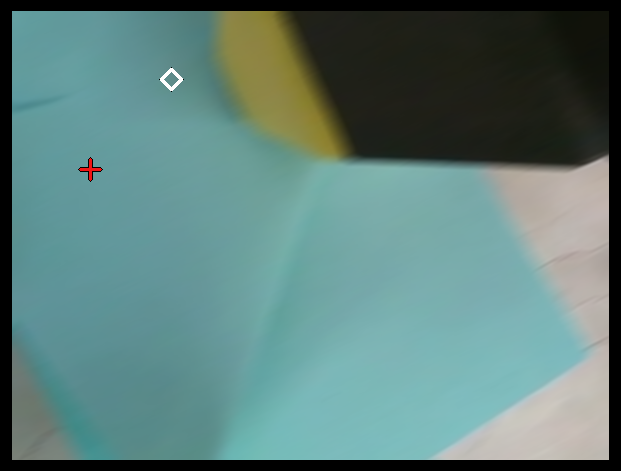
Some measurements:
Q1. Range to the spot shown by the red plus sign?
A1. 0.125m.

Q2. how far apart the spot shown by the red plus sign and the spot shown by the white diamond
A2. Somewhere around 0.021m.

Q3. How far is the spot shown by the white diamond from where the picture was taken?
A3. Roughly 0.129m.

